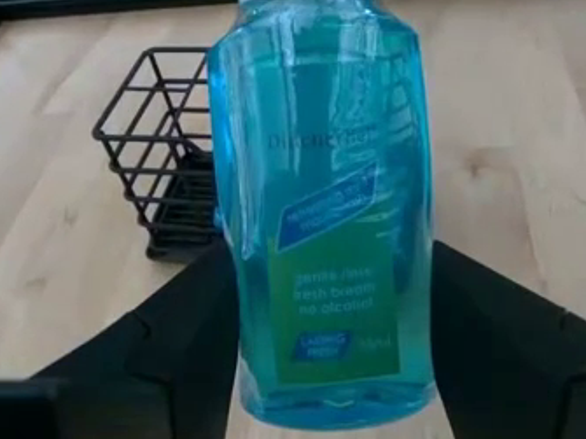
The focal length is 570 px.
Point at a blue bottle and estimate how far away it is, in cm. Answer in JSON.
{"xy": [315, 67], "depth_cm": 8.6}
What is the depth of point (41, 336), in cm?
31.7
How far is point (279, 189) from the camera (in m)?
0.087
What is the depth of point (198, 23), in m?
0.526
